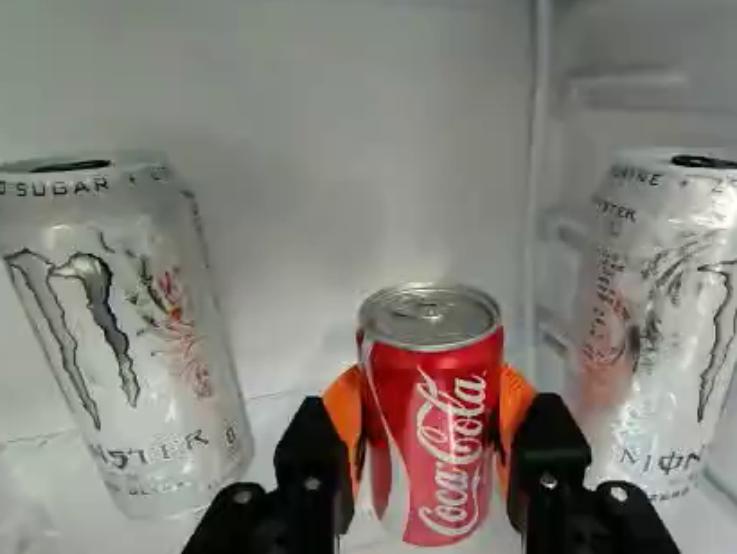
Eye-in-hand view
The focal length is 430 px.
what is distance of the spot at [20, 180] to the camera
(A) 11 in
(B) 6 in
B
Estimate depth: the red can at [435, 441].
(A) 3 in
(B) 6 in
B
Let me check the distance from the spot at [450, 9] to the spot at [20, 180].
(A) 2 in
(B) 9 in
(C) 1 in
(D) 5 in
B
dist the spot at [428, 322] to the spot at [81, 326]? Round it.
5 in.
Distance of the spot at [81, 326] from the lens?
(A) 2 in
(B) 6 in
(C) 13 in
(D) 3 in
B
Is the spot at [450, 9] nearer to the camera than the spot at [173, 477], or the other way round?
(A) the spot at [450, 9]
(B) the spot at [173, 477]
B
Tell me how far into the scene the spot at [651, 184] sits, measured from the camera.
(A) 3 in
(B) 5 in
B
